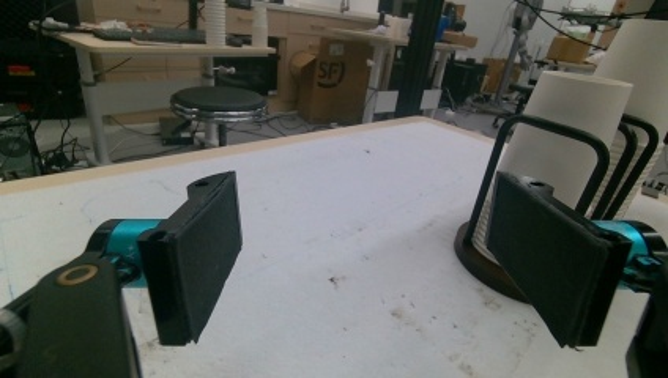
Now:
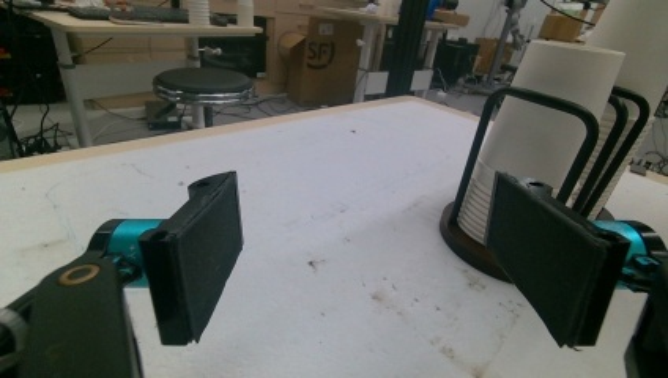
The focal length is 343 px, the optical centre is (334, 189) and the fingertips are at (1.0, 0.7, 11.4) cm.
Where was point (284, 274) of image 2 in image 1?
[307, 290]
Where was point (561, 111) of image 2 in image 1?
[571, 138]
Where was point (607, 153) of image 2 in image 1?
[618, 178]
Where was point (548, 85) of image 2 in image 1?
[559, 114]
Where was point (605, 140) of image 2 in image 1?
[616, 166]
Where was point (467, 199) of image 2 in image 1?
[481, 220]
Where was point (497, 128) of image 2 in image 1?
[510, 153]
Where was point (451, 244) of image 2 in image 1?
[466, 264]
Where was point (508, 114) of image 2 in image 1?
[520, 140]
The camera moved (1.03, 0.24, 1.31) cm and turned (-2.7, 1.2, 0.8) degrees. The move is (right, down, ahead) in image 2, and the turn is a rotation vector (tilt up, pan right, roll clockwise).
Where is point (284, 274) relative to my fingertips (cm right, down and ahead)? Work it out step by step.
In image 1: (307, 290)
Lens distortion: small
Without the rotation = (307, 290) rotated by (2.7, -1.2, -0.8) degrees = (301, 273)
Disparity in x = 301 - 284 = 17 px
Pixels from centre = 301 - 334 = -33 px
Depth = (focal length * move right - pixels from centre * move ahead) / disparity = (343 * 1.03 - (-33) * 1.31) / 17 = (353.29 - (-43.23)) / 17 = 396.52 / 17 = 23.3 cm
Right of the camera = (x - centre x) * depth / focal length = (284 - 334) * 23.3 / 343 = -3.4 cm
Down from the camera = (y - centre y) * depth / focal length = (274 - 189) * 23.3 / 343 = 5.8 cm
From the fingertips = (right, down, depth) - fingertips = (-3.4, 5.8, 23.3) - (1.0, 0.7, 11.4) = (-4.4, 5.1, 11.9) cm
If I closed now, would that point be between the fingertips? no
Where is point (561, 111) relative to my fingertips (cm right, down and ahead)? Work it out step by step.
In image 1: (571, 138)
Lens distortion: small
Without the rotation = (571, 138) rotated by (2.7, -1.2, -0.8) degrees = (562, 119)
Disparity in y = 119 - 111 = 8 px, too small to triangulate
Depth: about 19.8 cm
Right of the camera: about 13.3 cm
Down from the camera: about -4.6 cm
From the fingertips = (right, down, depth) - fingertips = (13.3, -4.6, 19.8) - (1.0, 0.7, 11.4) = (12.3, -5.3, 8.4) cm
If I closed now, would that point be between the fingertips? no
